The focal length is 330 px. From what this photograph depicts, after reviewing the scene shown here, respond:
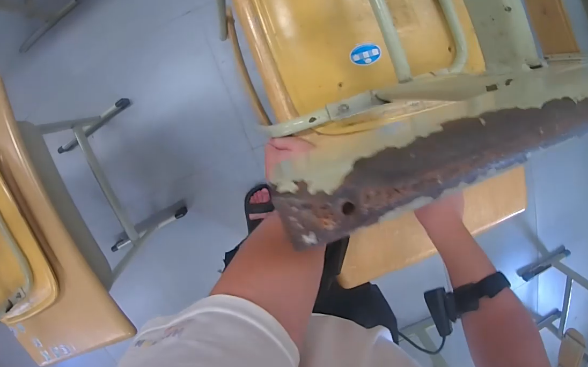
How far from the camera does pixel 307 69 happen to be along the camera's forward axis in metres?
0.45

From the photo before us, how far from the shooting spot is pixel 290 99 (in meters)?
0.47

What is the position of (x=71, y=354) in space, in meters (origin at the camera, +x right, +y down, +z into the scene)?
(-0.523, 0.384, 0.558)

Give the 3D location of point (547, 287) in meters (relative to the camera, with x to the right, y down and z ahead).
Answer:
(1.779, 0.715, 1.733)

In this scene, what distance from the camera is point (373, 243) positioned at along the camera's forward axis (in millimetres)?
533

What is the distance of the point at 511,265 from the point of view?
1590mm

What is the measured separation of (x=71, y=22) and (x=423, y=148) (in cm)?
153.2

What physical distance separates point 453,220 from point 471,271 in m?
0.08

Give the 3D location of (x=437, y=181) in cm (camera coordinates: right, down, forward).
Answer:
(3.5, -0.1, 7.6)

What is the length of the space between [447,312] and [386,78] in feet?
1.11

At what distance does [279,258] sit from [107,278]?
58.8 cm

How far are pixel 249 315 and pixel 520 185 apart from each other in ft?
1.85

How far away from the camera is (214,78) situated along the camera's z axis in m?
1.18

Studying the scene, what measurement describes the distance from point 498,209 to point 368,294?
0.33 meters

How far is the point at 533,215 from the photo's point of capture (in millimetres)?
1507

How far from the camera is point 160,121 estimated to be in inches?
46.61

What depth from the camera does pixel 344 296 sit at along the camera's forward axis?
604 millimetres

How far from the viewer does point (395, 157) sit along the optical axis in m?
0.08
